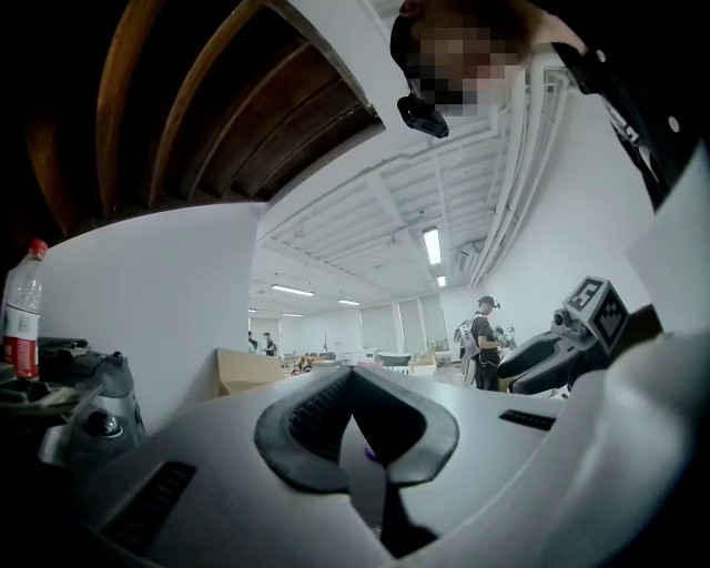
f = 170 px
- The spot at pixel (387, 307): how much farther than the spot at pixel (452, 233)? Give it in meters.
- Measured from the camera, the spot at pixel (387, 307) sits behind the spot at pixel (452, 233) by 2.64 m.
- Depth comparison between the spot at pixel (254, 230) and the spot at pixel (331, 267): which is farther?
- Depth comparison of the spot at pixel (254, 230) and the spot at pixel (331, 267): the farther is the spot at pixel (331, 267).
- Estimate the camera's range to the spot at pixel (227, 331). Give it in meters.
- The spot at pixel (227, 331) lies at roughly 1.06 m from the camera.
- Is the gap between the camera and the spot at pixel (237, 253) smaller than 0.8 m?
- no
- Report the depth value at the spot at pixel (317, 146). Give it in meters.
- Seen from the camera, the spot at pixel (317, 146) lies at a depth of 1.05 m.
